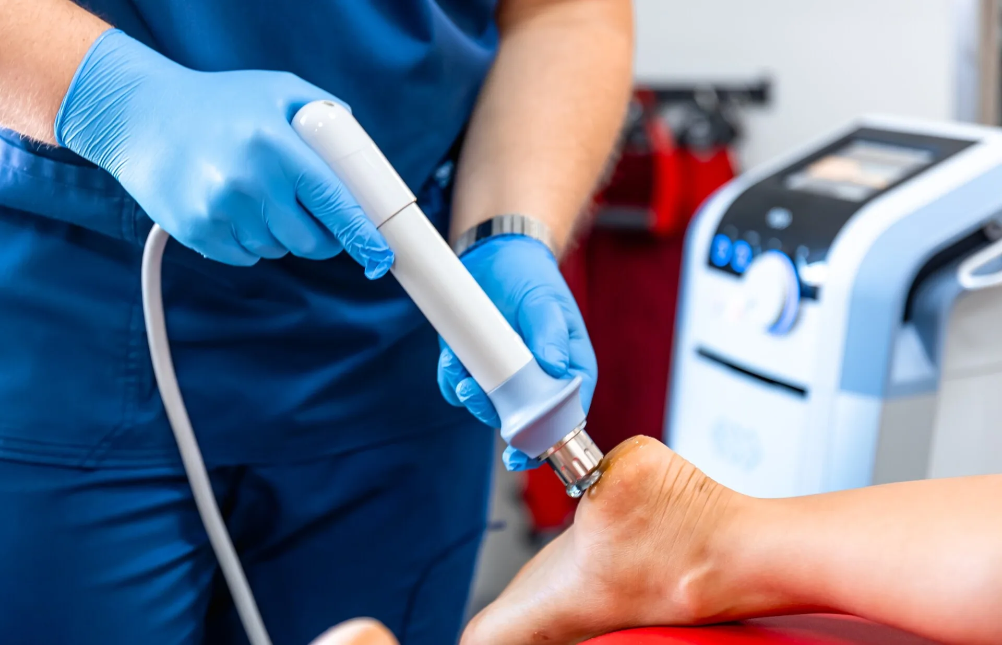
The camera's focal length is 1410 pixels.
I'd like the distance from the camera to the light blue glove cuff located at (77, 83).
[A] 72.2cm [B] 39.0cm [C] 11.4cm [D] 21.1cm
A

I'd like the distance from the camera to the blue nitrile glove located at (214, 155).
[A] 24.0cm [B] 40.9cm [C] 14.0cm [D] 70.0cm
D

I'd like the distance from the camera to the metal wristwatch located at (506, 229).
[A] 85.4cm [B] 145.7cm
A

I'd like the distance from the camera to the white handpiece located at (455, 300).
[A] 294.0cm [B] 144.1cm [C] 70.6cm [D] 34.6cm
C

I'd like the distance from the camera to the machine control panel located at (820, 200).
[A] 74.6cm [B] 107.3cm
B

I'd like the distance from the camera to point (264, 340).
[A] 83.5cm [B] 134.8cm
A

